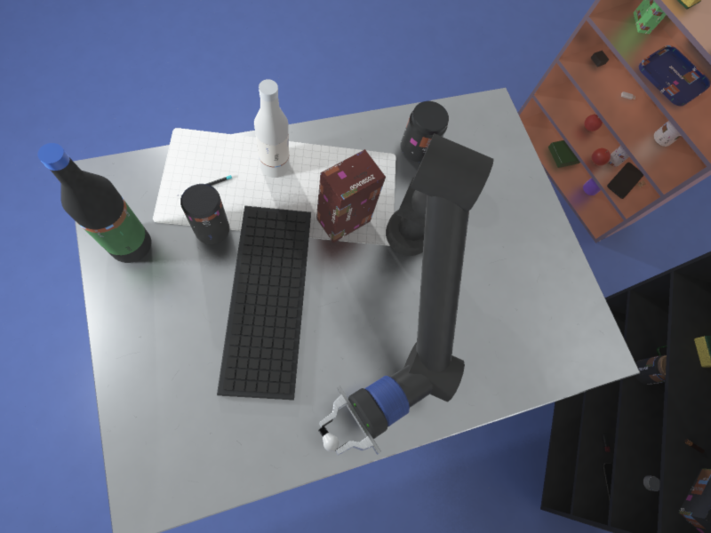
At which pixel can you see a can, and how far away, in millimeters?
(205, 213), 775 millimeters

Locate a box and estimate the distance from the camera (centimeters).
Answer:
(348,194), 75.7 centimeters

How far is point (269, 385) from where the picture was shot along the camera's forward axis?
2.611 feet

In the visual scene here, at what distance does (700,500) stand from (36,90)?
8.173 ft

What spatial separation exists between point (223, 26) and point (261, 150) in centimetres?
150.9

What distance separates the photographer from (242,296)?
842mm

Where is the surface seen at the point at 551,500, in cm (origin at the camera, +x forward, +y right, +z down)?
(153.9, 64.7, 77.3)

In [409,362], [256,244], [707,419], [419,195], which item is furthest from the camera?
[707,419]

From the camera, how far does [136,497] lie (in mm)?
733

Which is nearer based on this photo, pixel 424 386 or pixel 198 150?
pixel 424 386

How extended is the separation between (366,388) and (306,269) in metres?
0.284

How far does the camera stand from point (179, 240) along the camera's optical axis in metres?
0.883

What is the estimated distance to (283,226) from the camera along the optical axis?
0.897 m

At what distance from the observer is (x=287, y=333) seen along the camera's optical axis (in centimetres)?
82.9

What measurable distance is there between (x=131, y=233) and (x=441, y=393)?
22.44 inches

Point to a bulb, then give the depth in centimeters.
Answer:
(329, 440), 66.1 centimeters

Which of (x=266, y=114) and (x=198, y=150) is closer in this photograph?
(x=266, y=114)

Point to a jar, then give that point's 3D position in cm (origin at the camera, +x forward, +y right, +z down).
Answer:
[423,129], at (90.3, 13.2, -26.6)

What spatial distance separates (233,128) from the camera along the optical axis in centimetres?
188.5

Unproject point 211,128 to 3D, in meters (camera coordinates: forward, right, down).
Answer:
(1.872, -0.580, -0.555)

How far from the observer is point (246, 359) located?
80.6 cm
